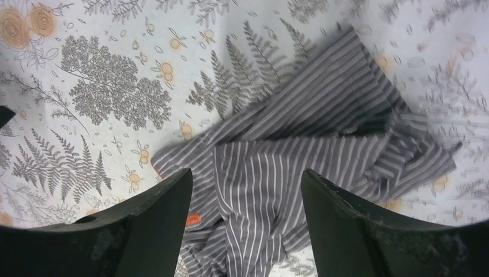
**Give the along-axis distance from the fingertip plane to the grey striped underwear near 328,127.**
approx. 6cm

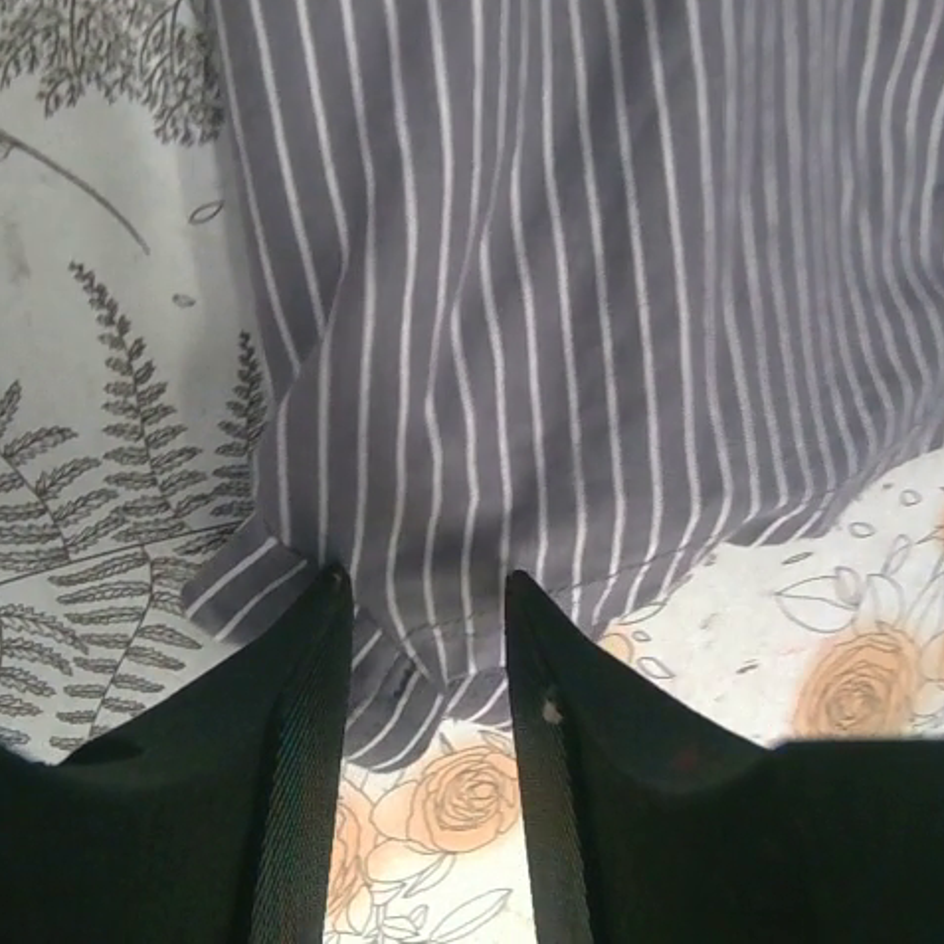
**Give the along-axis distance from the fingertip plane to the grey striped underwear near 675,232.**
approx. 6cm

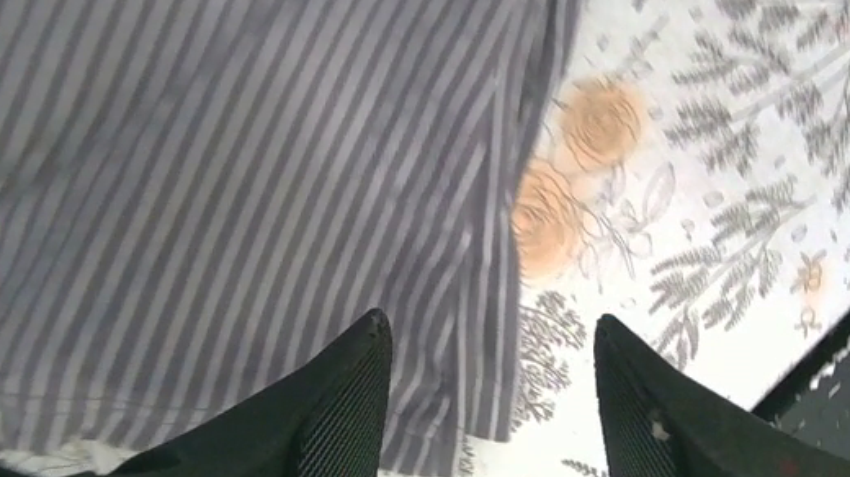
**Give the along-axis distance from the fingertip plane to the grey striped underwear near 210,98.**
approx. 8cm

